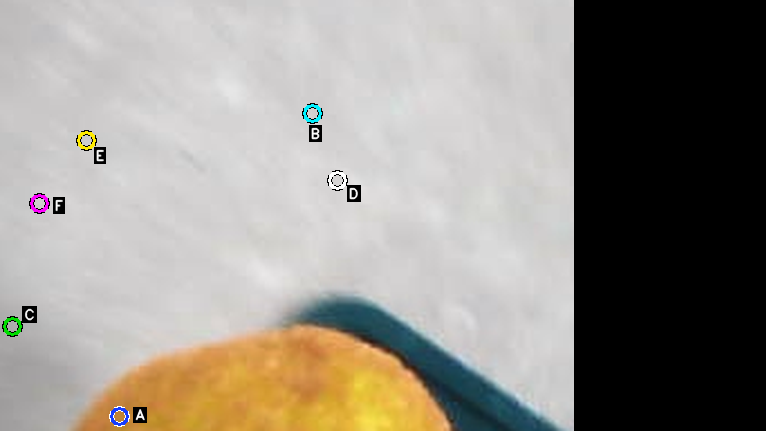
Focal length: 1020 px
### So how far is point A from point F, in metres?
Around 0.310 meters

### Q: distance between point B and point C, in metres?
Around 0.161 meters

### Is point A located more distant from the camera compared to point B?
No

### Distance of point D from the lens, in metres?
Around 0.437 meters

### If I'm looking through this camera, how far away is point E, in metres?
Around 0.431 meters

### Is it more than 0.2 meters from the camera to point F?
Yes

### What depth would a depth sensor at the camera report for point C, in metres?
Around 0.382 meters

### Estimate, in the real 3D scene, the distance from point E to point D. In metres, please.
Around 0.107 meters

